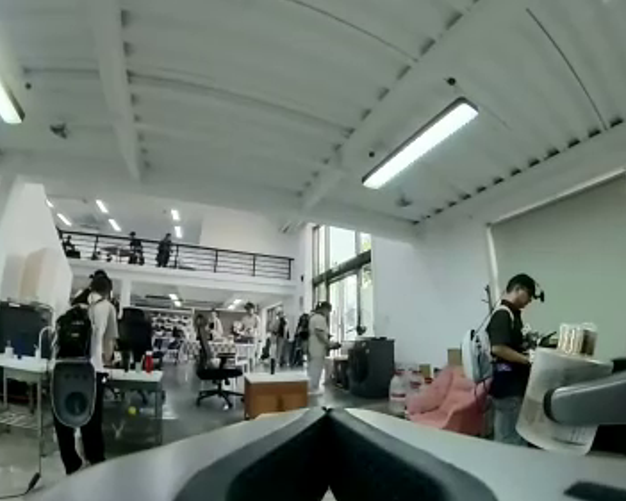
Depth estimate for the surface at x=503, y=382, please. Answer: 147.3 cm.
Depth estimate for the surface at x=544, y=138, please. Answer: 205.1 cm.
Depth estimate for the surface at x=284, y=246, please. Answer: 545.0 cm.
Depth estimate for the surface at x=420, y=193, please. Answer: 330.5 cm.
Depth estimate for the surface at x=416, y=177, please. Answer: 297.7 cm.
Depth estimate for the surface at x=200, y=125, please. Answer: 222.7 cm.
